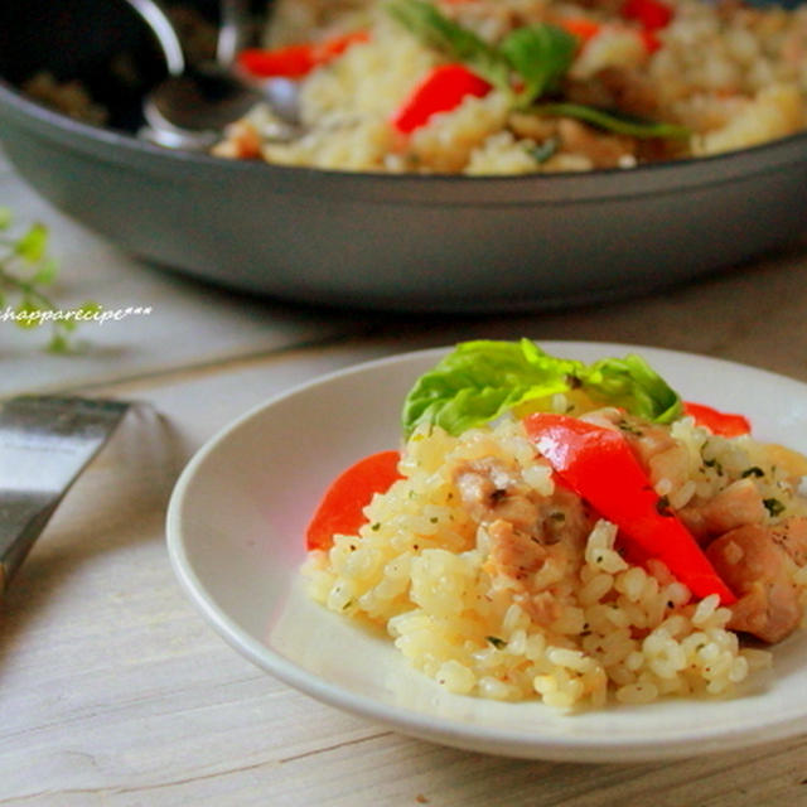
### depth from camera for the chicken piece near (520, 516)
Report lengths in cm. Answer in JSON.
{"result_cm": 39.8}

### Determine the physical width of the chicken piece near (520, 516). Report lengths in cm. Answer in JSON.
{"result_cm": 2.0}

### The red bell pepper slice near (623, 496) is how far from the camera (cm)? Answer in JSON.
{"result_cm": 40.1}

